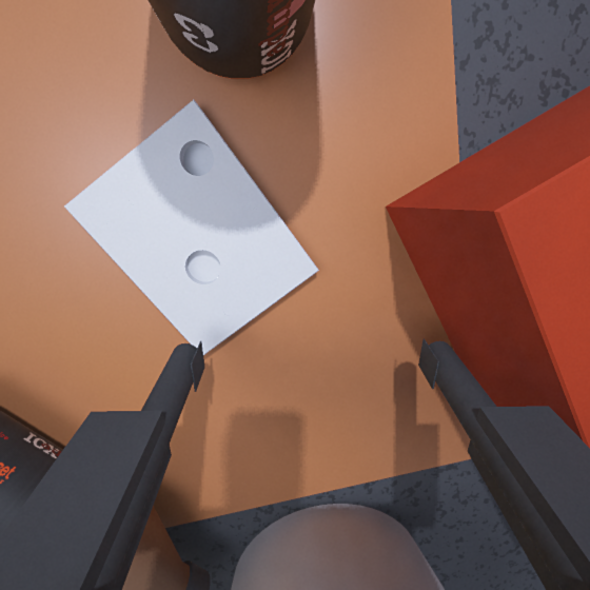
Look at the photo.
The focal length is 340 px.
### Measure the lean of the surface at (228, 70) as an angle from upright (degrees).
0°

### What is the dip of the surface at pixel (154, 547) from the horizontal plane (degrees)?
80°

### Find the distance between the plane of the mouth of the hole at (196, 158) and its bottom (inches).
0.3 inches

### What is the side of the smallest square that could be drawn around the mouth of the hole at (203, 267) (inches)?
0.7 inches

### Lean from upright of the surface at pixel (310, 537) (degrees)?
8°

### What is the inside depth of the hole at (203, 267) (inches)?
0.2 inches

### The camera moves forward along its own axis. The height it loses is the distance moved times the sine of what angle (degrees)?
74°

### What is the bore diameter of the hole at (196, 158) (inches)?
0.6 inches

